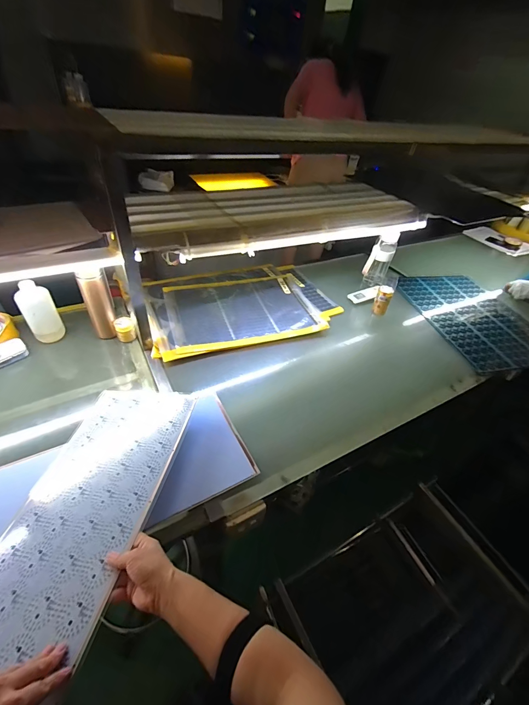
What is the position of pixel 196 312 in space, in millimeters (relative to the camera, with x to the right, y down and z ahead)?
(-225, -131, 1031)

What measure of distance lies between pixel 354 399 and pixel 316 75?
205.8 centimetres

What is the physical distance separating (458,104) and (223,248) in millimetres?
1582

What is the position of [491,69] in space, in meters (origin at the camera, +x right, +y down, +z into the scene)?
(1.014, -1.263, 1.393)

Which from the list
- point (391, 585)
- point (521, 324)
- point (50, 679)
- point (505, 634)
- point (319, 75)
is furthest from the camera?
point (319, 75)

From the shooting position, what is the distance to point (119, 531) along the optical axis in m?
0.505

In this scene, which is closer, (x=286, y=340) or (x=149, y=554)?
(x=149, y=554)

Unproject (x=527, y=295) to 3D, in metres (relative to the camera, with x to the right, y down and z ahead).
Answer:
(1.144, -0.247, 1.359)

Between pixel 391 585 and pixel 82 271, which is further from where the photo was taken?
pixel 391 585

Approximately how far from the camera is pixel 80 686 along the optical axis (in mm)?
1047

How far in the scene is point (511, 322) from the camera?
1.244 meters

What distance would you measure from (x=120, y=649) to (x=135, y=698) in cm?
17.7

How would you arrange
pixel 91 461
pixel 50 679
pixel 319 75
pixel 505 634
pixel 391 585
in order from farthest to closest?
pixel 319 75
pixel 391 585
pixel 505 634
pixel 91 461
pixel 50 679

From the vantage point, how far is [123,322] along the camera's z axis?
90.5 cm

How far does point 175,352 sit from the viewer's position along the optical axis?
2.892 feet

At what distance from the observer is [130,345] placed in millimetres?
920

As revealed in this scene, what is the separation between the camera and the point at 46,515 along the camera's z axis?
0.554m

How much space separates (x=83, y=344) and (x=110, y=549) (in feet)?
2.084

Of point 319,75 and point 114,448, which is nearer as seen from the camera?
point 114,448

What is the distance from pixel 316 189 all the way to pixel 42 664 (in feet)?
4.352

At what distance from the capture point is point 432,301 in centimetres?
129.1

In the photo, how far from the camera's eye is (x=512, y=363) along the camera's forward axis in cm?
105.4

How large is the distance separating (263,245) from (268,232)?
3.6 cm
